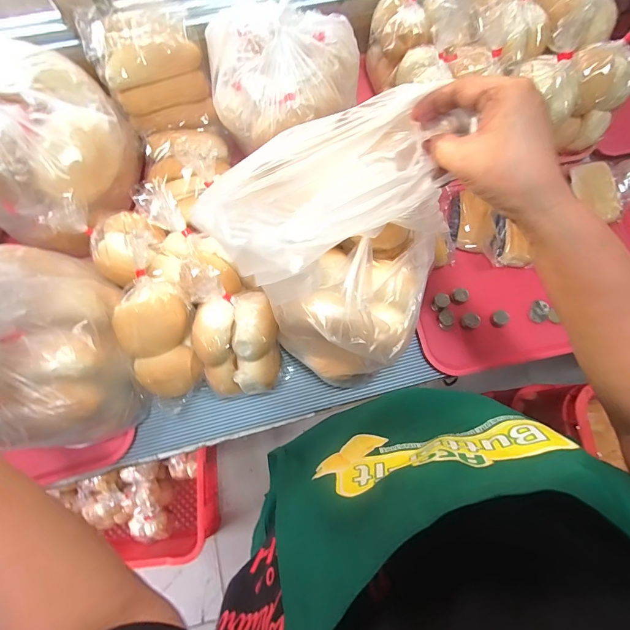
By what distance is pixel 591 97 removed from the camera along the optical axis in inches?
20.61

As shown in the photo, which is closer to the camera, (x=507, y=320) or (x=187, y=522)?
(x=507, y=320)

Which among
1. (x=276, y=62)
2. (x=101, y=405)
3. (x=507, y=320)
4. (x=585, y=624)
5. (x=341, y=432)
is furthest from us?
(x=507, y=320)

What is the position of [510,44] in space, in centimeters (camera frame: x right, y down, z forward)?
(29.1, -40.3, 52.0)

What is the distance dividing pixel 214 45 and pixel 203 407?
0.52 metres

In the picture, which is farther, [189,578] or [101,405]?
[189,578]

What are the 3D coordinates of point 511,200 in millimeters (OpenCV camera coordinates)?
(135, -79, 240)

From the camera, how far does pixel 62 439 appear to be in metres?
0.41

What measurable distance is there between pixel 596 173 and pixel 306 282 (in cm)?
57.0

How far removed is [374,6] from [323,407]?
663 millimetres

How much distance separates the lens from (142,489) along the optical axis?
3.367 feet

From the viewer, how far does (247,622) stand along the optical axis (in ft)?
0.66

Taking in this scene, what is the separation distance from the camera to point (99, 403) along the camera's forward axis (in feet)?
1.31

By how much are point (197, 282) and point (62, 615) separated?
0.28 meters

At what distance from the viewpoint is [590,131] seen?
57.6 centimetres

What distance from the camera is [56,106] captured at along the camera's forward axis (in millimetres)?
450

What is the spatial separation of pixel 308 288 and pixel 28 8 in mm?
825

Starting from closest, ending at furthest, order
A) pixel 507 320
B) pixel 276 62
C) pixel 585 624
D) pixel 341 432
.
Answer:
pixel 585 624 → pixel 341 432 → pixel 276 62 → pixel 507 320

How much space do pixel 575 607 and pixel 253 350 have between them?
0.34 m

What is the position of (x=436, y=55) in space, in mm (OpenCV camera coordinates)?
(180, -384, 517)

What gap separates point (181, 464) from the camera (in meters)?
1.05

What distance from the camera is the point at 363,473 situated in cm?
25.6

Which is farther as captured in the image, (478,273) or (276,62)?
(478,273)
